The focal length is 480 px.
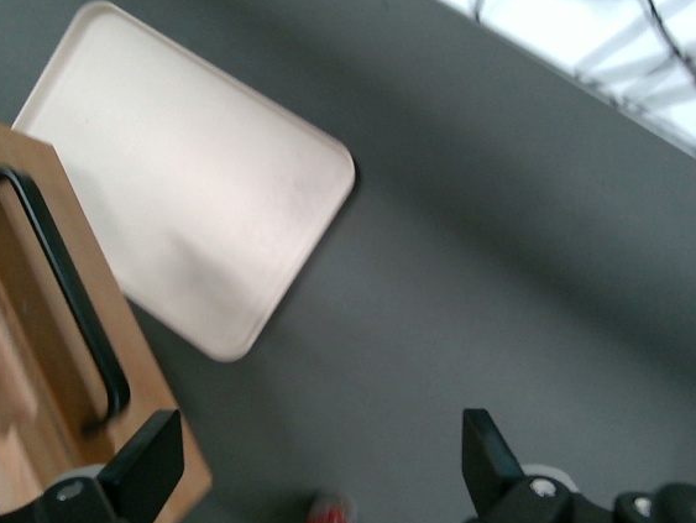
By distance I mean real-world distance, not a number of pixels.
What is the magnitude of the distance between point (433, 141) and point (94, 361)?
39.1cm

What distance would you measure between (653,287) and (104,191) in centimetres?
60.9

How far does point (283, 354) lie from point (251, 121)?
0.858ft

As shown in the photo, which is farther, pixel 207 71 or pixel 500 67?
pixel 207 71

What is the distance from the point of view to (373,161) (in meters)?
0.516

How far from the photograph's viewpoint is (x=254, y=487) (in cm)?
53.1

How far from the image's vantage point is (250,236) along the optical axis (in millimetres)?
531

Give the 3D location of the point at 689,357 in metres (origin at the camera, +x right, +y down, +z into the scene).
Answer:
(0.345, 0.098, 0.480)

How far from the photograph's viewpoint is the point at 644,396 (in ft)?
1.588

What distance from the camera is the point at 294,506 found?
526 millimetres

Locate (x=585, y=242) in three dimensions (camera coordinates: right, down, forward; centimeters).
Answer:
(24.6, -1.9, 49.1)

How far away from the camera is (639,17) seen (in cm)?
48.4

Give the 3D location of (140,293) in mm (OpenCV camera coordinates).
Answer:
(-239, 37, 545)

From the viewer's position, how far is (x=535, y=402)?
19.55 inches

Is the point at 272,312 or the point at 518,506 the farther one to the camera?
the point at 272,312

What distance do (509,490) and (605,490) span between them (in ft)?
1.601

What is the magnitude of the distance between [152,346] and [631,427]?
1.710 feet

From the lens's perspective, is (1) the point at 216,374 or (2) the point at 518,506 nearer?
(2) the point at 518,506

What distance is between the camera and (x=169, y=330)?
0.542m

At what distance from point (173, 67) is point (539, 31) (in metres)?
0.405

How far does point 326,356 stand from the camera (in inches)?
20.55
